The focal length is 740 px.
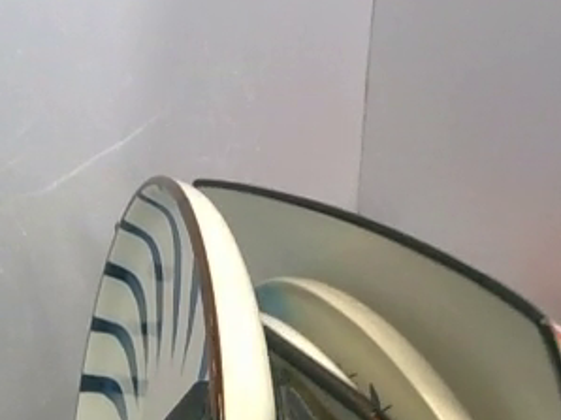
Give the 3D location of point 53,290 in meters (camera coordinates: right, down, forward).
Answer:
(-0.150, 0.053, 0.480)

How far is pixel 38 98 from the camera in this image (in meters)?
0.409

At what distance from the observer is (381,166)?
0.794 meters

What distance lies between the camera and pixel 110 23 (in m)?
0.431

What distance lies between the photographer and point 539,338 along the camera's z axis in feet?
0.726

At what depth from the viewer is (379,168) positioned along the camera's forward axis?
798 mm

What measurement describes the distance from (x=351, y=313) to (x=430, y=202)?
51.2 centimetres

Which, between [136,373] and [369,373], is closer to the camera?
[136,373]

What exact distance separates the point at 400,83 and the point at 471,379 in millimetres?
490

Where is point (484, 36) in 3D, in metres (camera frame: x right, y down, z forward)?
(0.166, -0.139, 0.631)

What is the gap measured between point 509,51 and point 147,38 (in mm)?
314

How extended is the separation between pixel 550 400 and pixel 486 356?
0.97 inches

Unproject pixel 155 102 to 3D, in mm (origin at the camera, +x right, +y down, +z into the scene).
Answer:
(-81, -68, 489)

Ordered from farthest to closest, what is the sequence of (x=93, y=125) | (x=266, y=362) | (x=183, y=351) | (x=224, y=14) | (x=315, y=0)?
(x=315, y=0) > (x=224, y=14) > (x=93, y=125) > (x=183, y=351) > (x=266, y=362)

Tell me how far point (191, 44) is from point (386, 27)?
25.0 centimetres

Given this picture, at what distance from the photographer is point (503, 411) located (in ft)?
0.840

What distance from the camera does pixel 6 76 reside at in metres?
0.387

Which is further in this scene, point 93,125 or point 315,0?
point 315,0

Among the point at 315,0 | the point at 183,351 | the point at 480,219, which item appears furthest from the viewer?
the point at 480,219

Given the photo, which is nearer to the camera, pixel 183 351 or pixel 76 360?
pixel 183 351

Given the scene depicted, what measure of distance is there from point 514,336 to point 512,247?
530mm

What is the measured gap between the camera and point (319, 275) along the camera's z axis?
315mm

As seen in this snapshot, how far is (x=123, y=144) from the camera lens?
48.0 centimetres
